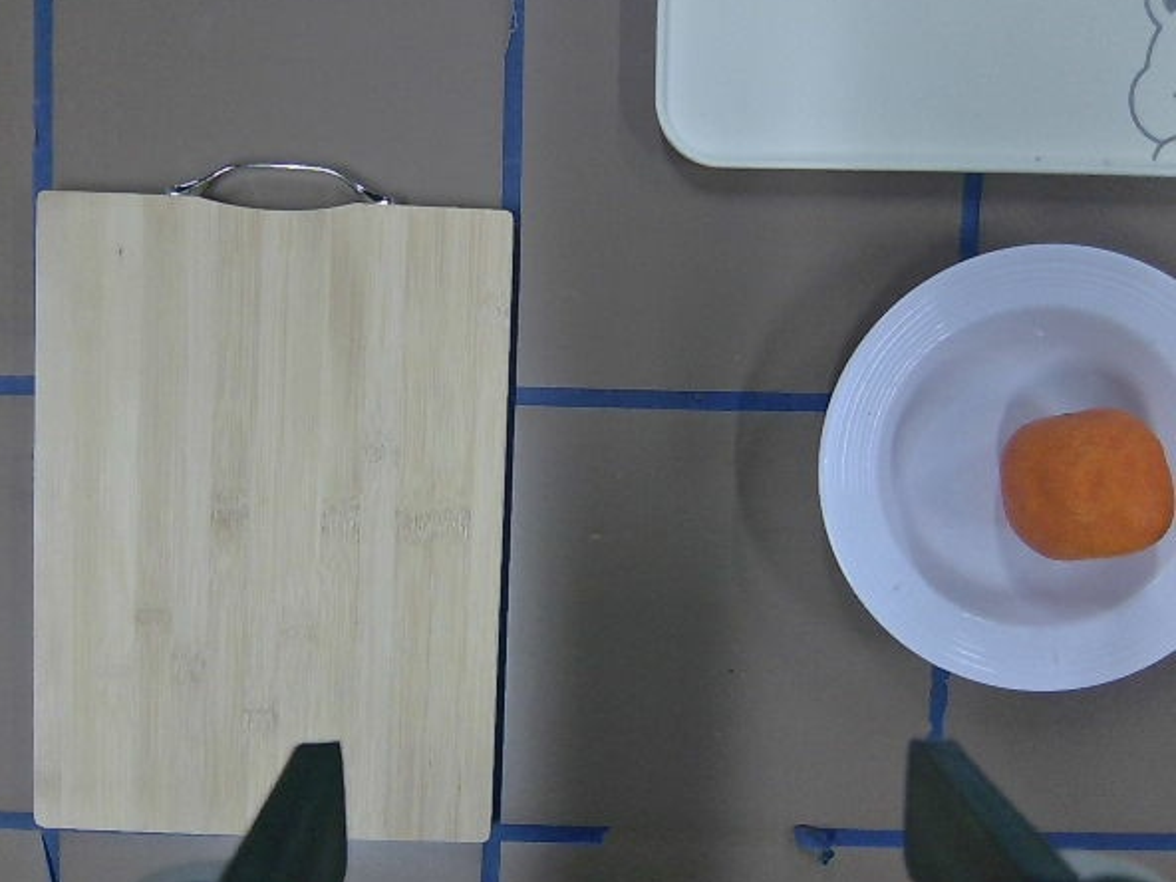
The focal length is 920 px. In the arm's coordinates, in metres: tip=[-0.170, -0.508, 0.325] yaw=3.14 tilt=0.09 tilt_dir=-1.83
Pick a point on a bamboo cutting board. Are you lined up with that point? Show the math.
Bamboo cutting board: at (273, 390)
Going straight down, the gripper lands at: (560, 526)
Gap right in the picture ≈ -0.144 m
Gap up in the picture ≈ 0.075 m
Picture right, in the arm's axes = (cos(yaw), sin(yaw)) = (cos(3.14), sin(3.14)) = (-1.000, 0.002)
Picture up, in the arm's axes = (-sin(yaw), cos(yaw)) = (-0.002, -1.000)
Move = gap right * picture right + gap up * picture up = -0.144 * (-1.000, 0.002) + 0.075 * (-0.002, -1.000) = (0.144, -0.075) m
Target = tip + move = (-0.170, -0.508) + (0.144, -0.075) = (-0.026, -0.583) m
Distance to move = sqrt(0.144^2 + (-0.075)^2) = 0.162 m
Lined up (within 0.02 m)? 0.162 >= 0.02, so no
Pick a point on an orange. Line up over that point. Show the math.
Orange: at (1085, 475)
Going straight down, the gripper lands at: (560, 526)
Gap right in the picture ≈ 0.246 m
Gap up in the picture ≈ 0.025 m
Picture right, in the arm's axes = (cos(yaw), sin(yaw)) = (cos(3.14), sin(3.14)) = (-1.000, 0.002)
Picture up, in the arm's axes = (-sin(yaw), cos(yaw)) = (-0.002, -1.000)
Move = gap right * picture right + gap up * picture up = 0.246 * (-1.000, 0.002) + 0.025 * (-0.002, -1.000) = (-0.246, -0.025) m
Target = tip + move = (-0.170, -0.508) + (-0.246, -0.025) = (-0.416, -0.533) m
Distance to move = sqrt((-0.246)^2 + (-0.025)^2) = 0.247 m
Lined up before moving (within 0.02 m)? 0.247 >= 0.02, so no
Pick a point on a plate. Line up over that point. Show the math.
Plate: at (1024, 332)
Going straight down, the gripper lands at: (560, 526)
Gap right in the picture ≈ 0.236 m
Gap up in the picture ≈ 0.096 m
Picture right, in the arm's axes = (cos(yaw), sin(yaw)) = (cos(3.14), sin(3.14)) = (-1.000, 0.002)
Picture up, in the arm's axes = (-sin(yaw), cos(yaw)) = (-0.002, -1.000)
Move = gap right * picture right + gap up * picture up = 0.236 * (-1.000, 0.002) + 0.096 * (-0.002, -1.000) = (-0.236, -0.096) m
Target = tip + move = (-0.170, -0.508) + (-0.236, -0.096) = (-0.406, -0.604) m
Distance to move = sqrt((-0.236)^2 + (-0.096)^2) = 0.255 m
Lined up before moving (within 0.02 m)? 0.255 >= 0.02, so no
